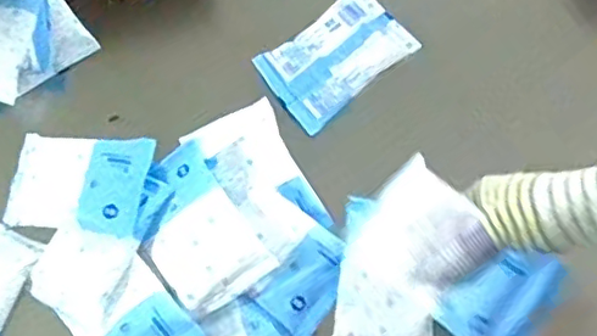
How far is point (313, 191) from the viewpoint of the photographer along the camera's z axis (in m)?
0.60

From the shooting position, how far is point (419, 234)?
0.48m

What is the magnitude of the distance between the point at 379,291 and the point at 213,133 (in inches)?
7.81

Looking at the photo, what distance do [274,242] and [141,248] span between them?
111mm

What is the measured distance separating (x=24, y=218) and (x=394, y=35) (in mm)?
373

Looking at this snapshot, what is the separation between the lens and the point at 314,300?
558 millimetres

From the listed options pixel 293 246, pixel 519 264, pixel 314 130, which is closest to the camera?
pixel 519 264

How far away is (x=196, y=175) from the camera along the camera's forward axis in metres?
0.57

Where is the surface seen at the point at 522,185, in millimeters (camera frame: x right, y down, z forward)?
(151, 12, 462)

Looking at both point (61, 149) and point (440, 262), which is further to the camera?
point (61, 149)

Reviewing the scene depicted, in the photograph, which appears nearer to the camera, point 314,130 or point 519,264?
point 519,264

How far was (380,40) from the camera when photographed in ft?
2.08

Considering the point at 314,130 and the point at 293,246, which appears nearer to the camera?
the point at 293,246

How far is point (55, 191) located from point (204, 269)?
0.507ft

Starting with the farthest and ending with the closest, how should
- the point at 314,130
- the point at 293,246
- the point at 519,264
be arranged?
the point at 314,130
the point at 293,246
the point at 519,264

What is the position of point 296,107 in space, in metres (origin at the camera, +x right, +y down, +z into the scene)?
(-0.002, -0.055, 0.621)

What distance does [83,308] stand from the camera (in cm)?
55.0

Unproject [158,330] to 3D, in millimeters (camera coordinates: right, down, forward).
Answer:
(-111, 129, 534)

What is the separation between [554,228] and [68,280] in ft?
1.24

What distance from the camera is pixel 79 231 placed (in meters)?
0.57

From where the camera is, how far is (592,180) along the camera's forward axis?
16.64 inches

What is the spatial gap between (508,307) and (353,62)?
0.27 m

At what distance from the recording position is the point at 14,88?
0.61 meters
